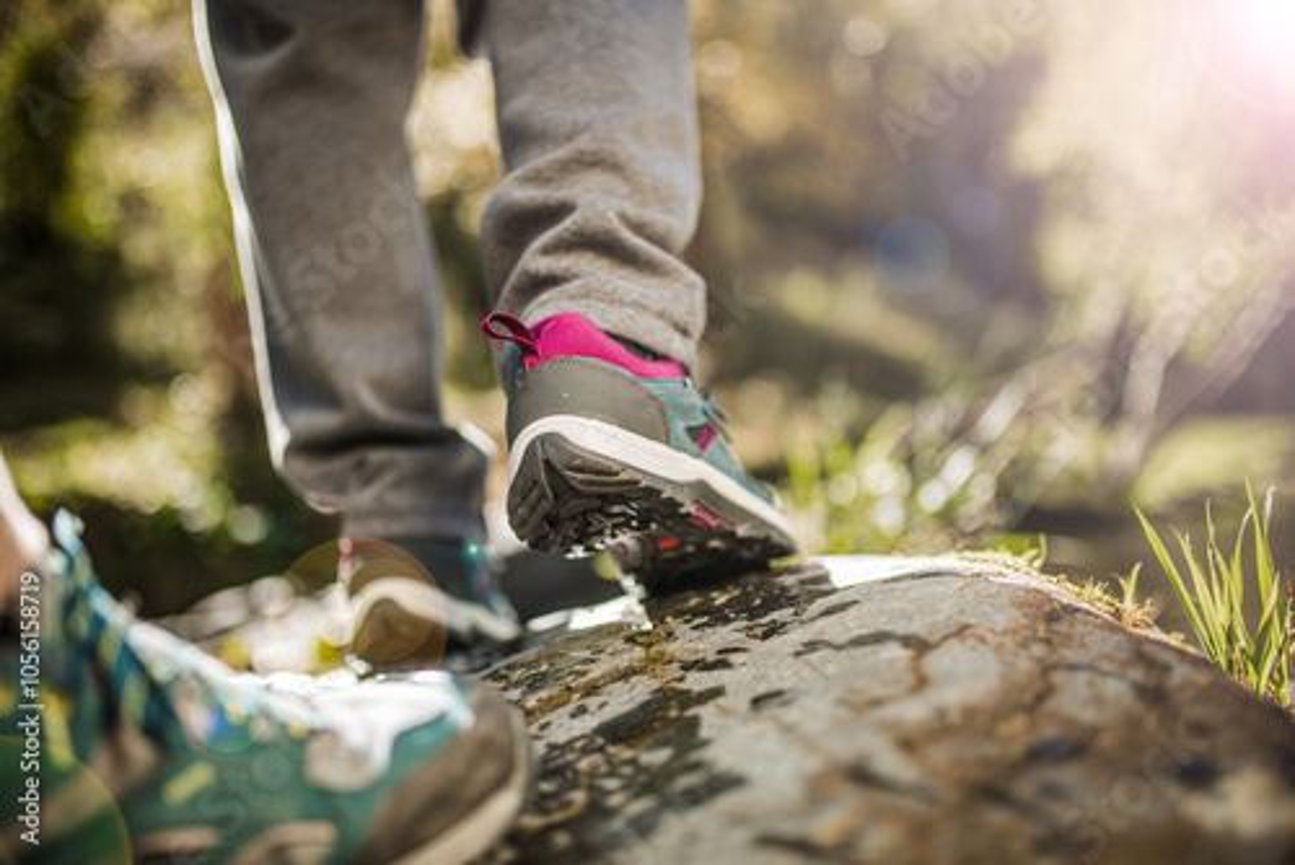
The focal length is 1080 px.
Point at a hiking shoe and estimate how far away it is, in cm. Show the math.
Position in the image: (628, 459)
Edges: (483, 327), (752, 568)
Apparent span = √((752 - 483)² + (568 - 327)²) = 361 px
Real span ≈ 18.1 cm
Depth = focal length · real span / apparent span = 1080 · 18.1 / 361 = 54.1 cm
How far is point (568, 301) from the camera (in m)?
0.551
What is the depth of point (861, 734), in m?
0.409
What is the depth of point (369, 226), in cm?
68.3
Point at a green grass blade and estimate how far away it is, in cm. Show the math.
Position in the image: (1177, 584)
Edges: (1138, 508), (1216, 656)
Apparent span = √((1216 - 1138)² + (656 - 508)²) = 167 px
Real span ≈ 8.9 cm
Depth = focal length · real span / apparent span = 1080 · 8.9 / 167 = 57.6 cm
